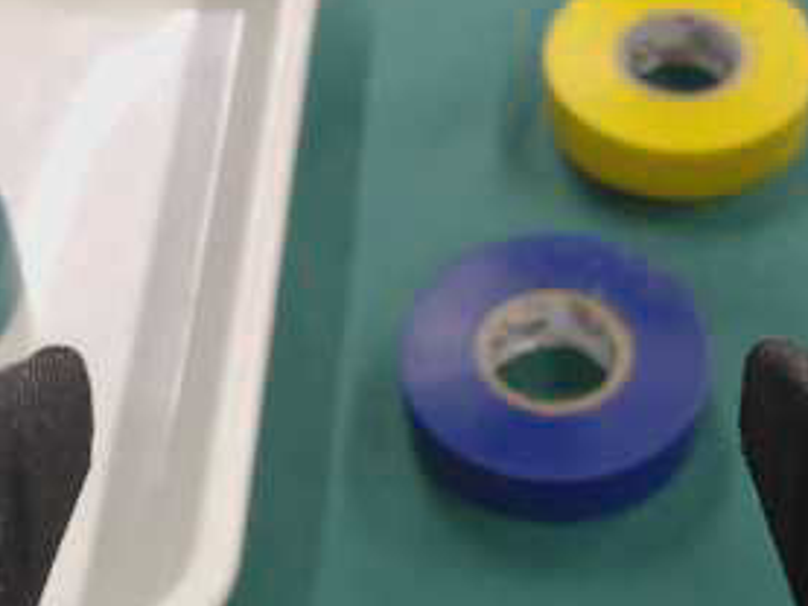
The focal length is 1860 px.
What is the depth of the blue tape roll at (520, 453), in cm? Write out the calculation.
Physical span ≈ 7.3 cm
Opposite edges: (401, 378), (707, 378)
Apparent span = 707 − 401 = 306 px
Depth = focal length × physical span ÷ apparent span = 1860 × 7.3 ÷ 306 = 44.4 cm
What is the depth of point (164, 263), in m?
0.49
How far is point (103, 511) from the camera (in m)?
0.44
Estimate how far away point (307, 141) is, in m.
0.52
